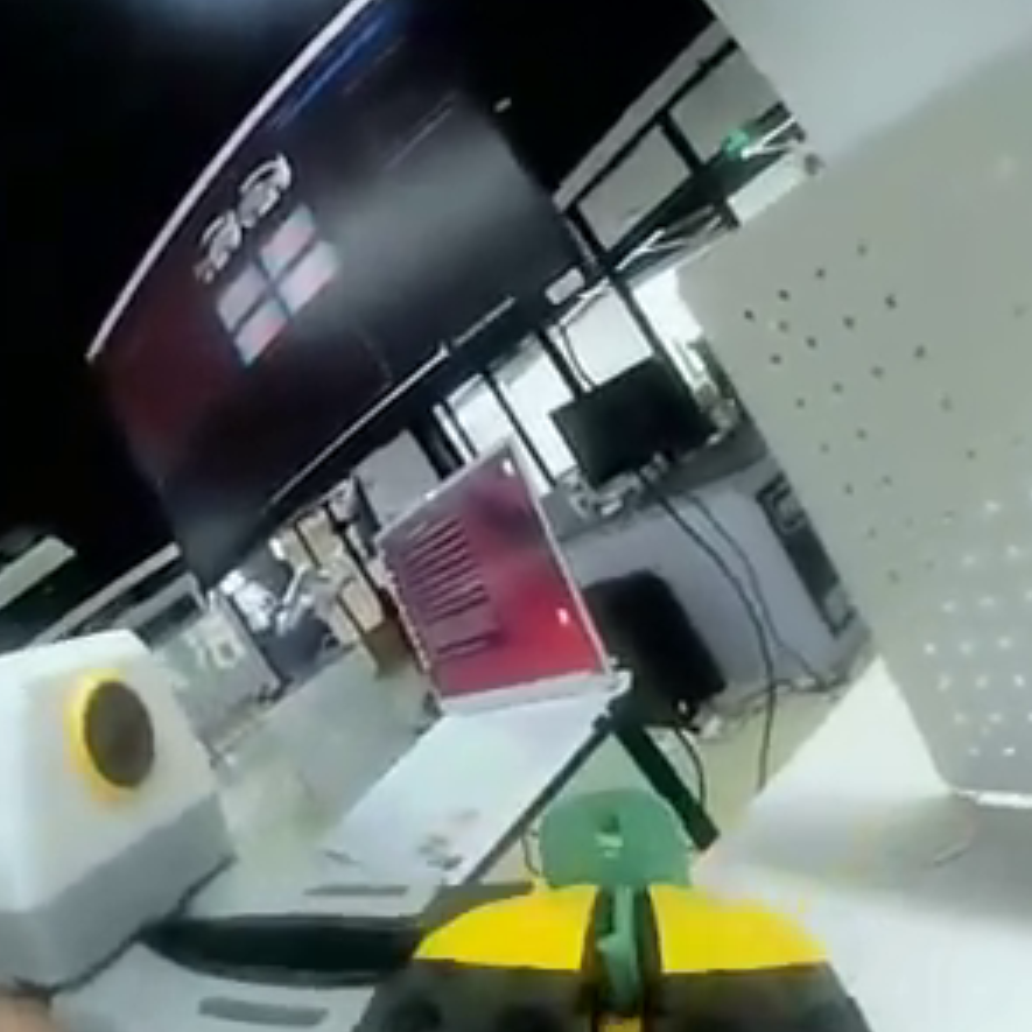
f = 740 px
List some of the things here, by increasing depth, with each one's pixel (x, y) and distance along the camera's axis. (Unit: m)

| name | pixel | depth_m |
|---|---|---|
| black office chair | [638, 617] | 2.655 |
| black computer monitor | [645, 411] | 2.973 |

